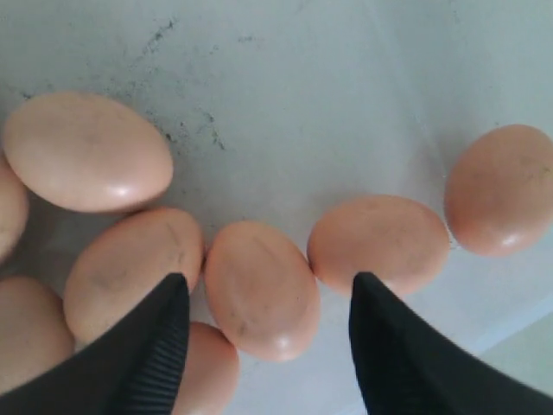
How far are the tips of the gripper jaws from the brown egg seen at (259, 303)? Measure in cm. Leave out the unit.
3.8
